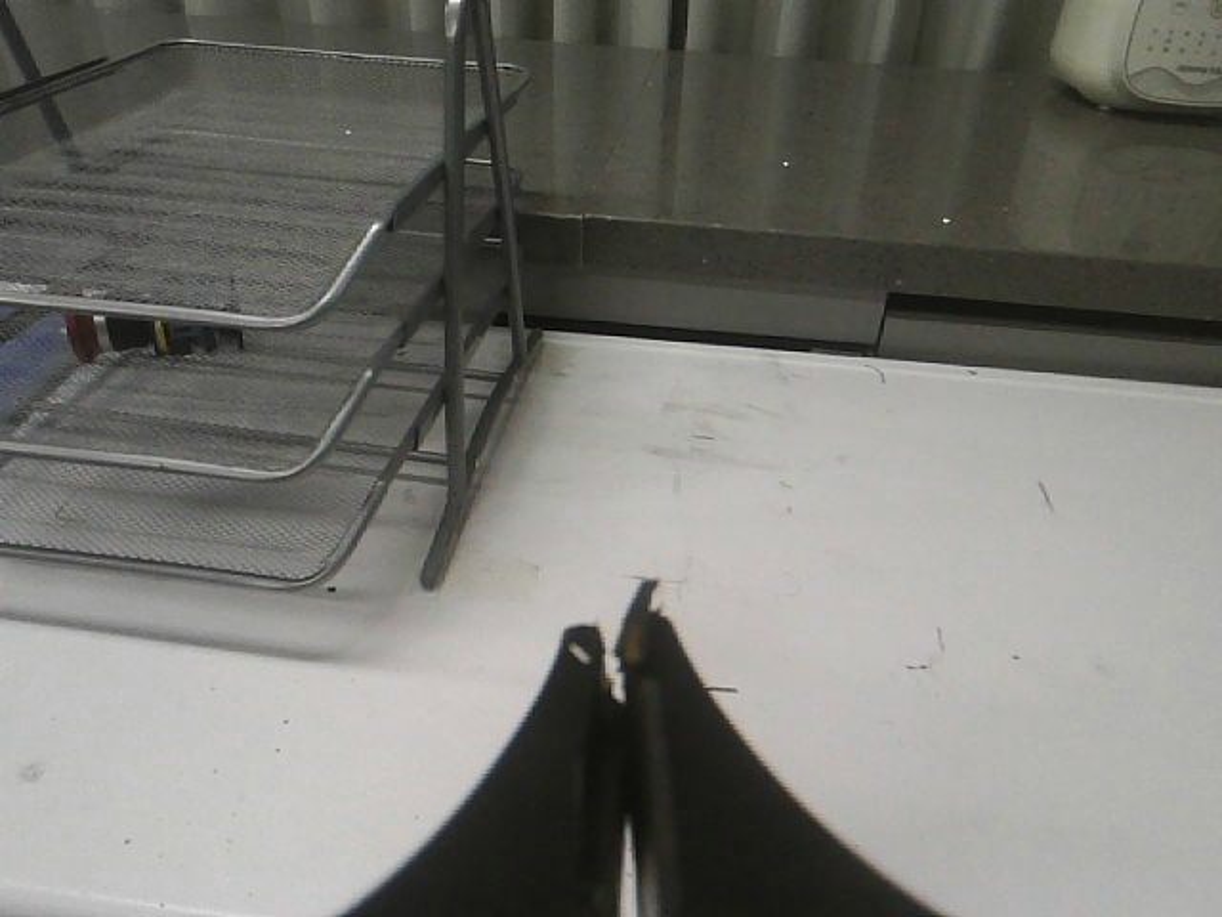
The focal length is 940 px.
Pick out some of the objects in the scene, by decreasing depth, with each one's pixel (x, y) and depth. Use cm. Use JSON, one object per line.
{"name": "white plastic appliance", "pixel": [1138, 54], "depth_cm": 91.4}
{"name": "gray metal mesh rack", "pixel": [243, 289], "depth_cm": 40.2}

